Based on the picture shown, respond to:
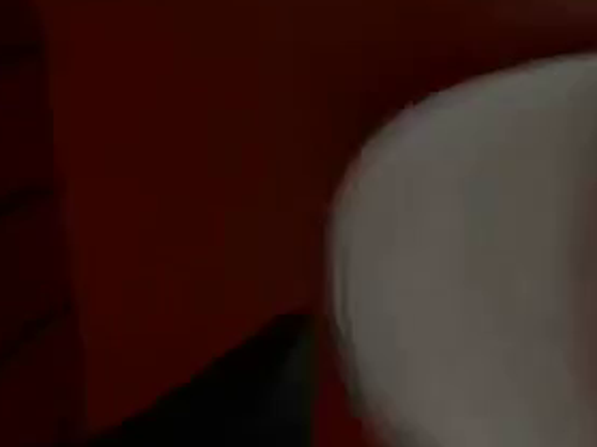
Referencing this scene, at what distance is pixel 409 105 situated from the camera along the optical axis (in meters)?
0.13

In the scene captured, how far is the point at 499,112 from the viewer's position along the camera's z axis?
12.4cm

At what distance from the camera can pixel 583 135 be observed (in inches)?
4.72

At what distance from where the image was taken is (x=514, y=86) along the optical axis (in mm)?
122

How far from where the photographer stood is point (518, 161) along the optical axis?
12.4 centimetres

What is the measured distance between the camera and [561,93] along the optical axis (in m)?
0.12

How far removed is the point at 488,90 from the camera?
0.12 meters

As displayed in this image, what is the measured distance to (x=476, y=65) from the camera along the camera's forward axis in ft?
0.41

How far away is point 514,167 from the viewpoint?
12.5 centimetres

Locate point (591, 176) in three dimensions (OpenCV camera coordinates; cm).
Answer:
(5.4, -0.9, 12.1)
